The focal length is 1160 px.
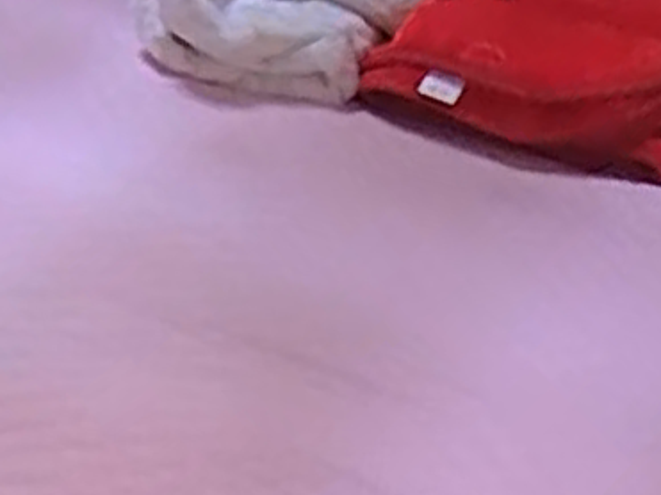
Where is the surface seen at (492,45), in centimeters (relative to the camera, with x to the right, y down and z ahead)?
(15.7, -19.4, 113.1)

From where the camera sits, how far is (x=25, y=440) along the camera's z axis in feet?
2.61

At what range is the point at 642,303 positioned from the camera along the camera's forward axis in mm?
943

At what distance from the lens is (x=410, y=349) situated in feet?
3.00

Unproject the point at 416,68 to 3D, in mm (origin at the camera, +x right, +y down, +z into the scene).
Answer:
(83, -172, 1133)

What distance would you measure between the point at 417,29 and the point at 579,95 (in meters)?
0.17

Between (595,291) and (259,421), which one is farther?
(595,291)

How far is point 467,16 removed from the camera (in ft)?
3.78

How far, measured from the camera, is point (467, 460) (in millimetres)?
768

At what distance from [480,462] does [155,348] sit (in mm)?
283

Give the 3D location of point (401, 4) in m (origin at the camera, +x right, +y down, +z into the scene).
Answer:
(0.073, -0.245, 1.195)

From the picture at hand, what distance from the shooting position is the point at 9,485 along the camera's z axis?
29.90 inches

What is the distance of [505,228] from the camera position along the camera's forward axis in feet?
3.42

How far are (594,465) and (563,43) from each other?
0.51m

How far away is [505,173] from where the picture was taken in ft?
3.54

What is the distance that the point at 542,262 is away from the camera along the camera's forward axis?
0.99 m

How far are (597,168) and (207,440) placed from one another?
50.1 cm

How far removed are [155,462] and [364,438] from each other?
14.4cm

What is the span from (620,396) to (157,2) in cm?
62.5
